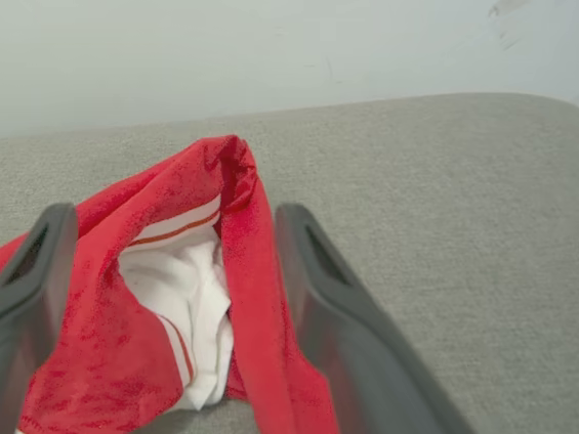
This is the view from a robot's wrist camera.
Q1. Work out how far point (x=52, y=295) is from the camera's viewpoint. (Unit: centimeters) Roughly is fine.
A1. It's about 8 centimeters away.

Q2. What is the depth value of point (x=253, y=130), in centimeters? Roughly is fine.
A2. Its depth is about 44 centimeters.

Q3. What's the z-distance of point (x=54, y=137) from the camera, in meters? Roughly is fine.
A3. The camera is 0.45 meters from point (x=54, y=137).

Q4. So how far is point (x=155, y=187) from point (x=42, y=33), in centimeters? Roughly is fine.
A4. Best guess: 43 centimeters.

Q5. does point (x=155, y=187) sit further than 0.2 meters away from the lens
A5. Yes

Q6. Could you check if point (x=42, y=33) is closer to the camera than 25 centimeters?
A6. No

